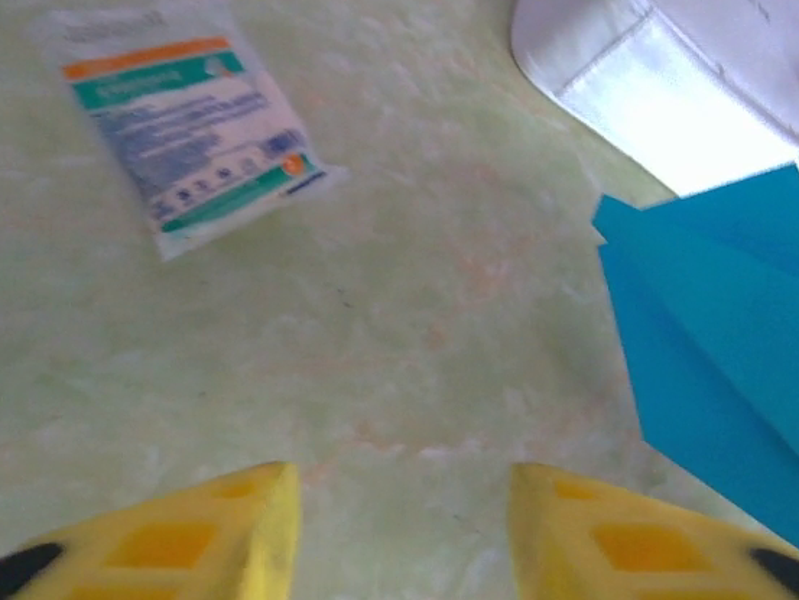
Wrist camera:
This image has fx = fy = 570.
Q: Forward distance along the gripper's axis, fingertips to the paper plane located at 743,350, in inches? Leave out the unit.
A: 4.5
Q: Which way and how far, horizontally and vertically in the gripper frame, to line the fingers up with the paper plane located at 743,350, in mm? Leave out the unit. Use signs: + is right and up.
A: (+133, -60)
